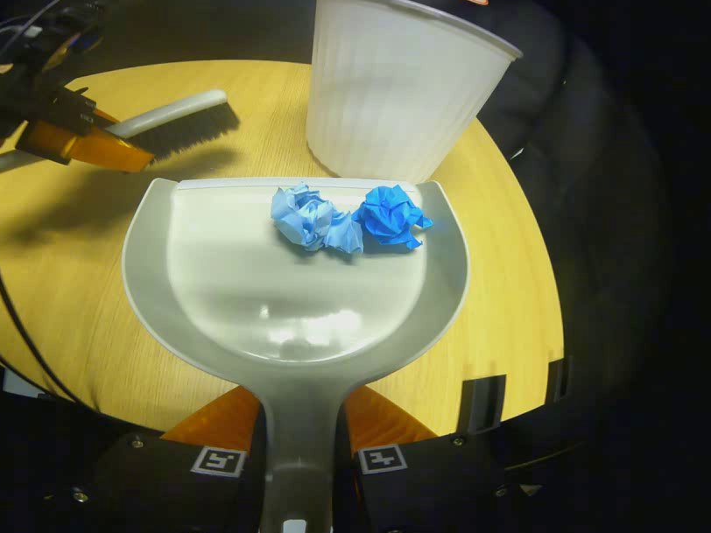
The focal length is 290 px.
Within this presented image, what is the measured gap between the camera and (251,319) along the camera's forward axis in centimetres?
14.5

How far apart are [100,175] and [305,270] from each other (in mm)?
251

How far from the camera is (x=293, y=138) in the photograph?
0.864ft

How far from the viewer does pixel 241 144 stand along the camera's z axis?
0.792 feet

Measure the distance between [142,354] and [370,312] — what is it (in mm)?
162

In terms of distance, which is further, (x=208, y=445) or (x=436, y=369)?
(x=436, y=369)

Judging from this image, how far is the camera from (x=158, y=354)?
0.494ft

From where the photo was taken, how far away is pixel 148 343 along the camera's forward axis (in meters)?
0.151

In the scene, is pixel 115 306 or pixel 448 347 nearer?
pixel 115 306

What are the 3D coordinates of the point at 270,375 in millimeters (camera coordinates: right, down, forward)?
(-39, 60, 120)

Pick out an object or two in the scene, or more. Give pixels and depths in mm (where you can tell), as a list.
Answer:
- round wooden worktop [36, 288]
- grey dustpan [291, 288]: 158 mm
- white ribbed garbage bin [396, 85]

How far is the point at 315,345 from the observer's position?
146 mm

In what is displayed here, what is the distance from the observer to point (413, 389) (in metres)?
0.196

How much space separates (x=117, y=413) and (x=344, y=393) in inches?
6.79

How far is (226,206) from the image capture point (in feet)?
0.555

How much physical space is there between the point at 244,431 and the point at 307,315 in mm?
83

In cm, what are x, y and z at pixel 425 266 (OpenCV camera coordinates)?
(4.5, 0.0, 17.5)

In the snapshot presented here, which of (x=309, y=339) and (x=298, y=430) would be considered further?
(x=309, y=339)
